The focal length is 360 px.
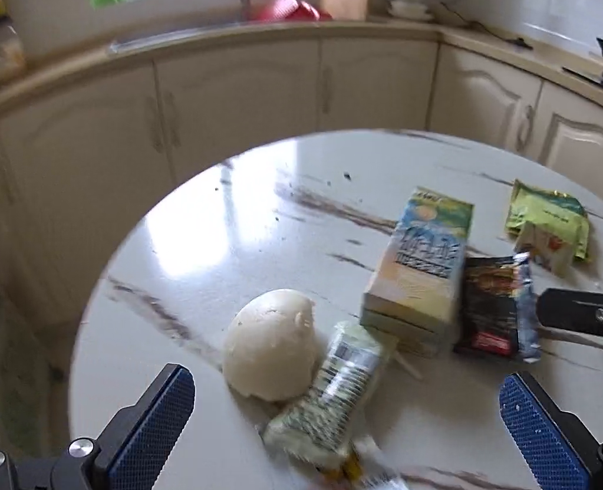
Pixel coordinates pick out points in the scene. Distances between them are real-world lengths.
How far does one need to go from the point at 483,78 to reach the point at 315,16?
1.737 feet

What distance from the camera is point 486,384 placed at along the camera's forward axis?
19.2 cm

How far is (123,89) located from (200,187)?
20.92 inches

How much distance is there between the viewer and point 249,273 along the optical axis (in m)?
0.269

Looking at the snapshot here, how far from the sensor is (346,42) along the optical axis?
2.876 ft

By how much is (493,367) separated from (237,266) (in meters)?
0.188

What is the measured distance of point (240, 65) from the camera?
0.800 m

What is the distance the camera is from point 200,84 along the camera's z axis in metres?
0.784

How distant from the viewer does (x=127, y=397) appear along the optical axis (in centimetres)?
19.2

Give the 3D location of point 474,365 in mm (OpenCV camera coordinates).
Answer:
(104, 73, 203)

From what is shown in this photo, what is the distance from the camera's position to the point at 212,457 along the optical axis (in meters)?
0.167

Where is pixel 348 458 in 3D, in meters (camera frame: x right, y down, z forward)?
(0.021, 0.105, 0.165)

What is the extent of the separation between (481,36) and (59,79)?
1310mm

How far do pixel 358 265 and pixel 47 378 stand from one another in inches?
38.04

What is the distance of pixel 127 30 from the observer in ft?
3.292

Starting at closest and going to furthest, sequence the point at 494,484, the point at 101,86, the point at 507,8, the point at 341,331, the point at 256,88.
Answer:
1. the point at 494,484
2. the point at 341,331
3. the point at 101,86
4. the point at 256,88
5. the point at 507,8

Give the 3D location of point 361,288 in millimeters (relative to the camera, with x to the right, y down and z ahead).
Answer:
(41, 30, 256)

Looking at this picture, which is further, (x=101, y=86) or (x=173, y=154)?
(x=173, y=154)

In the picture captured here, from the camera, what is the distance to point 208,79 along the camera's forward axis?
2.584ft

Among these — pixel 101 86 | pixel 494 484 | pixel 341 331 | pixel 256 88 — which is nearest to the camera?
pixel 494 484

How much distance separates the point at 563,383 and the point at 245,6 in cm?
133.9

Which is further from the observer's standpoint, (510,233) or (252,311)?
(510,233)

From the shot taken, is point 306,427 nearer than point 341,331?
Yes
